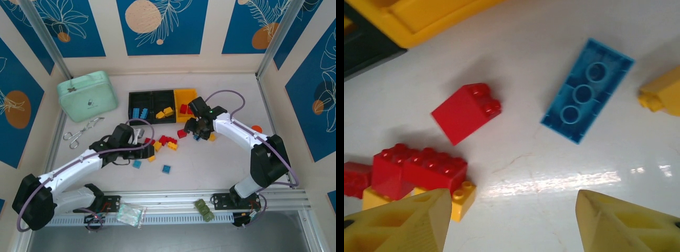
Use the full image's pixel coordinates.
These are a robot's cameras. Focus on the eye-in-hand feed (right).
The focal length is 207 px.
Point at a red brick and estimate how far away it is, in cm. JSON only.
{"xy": [465, 111], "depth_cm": 15.1}
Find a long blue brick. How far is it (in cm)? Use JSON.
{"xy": [586, 90], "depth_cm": 13.8}
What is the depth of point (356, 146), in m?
0.234
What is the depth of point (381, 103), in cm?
20.9
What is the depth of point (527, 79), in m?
0.165
